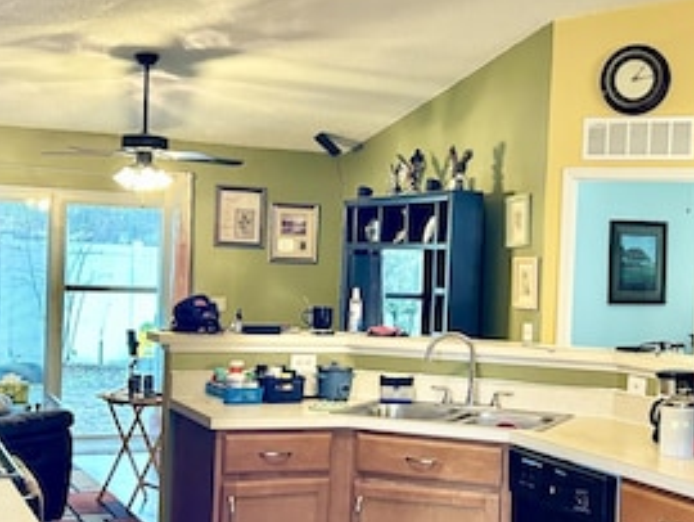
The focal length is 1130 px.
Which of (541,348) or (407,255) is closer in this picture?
(541,348)

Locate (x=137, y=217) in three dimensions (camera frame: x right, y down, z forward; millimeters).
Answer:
(-1626, -335, 8942)

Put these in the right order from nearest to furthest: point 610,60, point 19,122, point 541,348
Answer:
1. point 541,348
2. point 610,60
3. point 19,122

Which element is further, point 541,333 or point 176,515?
point 541,333

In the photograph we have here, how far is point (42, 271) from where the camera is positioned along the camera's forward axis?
8.71m

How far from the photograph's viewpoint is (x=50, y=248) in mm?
8709

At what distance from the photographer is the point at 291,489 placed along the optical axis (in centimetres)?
396

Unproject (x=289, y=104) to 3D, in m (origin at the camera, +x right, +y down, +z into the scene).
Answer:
(-0.40, -1.09, 7.97)

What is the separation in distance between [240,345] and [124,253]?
4604 mm

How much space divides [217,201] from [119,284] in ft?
3.25

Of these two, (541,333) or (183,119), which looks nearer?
(541,333)

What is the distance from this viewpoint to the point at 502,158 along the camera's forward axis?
22.3ft

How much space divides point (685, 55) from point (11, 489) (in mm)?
4503

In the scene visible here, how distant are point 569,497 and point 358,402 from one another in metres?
1.24

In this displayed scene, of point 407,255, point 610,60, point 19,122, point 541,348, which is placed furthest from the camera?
point 19,122

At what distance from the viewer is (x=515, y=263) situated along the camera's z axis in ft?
21.4

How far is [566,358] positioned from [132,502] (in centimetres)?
354

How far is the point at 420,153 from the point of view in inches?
297

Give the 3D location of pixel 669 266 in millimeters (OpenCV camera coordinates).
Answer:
(1936, 32, 6665)

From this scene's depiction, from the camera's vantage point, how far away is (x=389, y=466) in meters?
3.95

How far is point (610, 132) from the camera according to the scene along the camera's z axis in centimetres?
612

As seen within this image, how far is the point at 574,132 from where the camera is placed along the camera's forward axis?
6.19 m

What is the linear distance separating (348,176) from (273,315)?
1271 millimetres
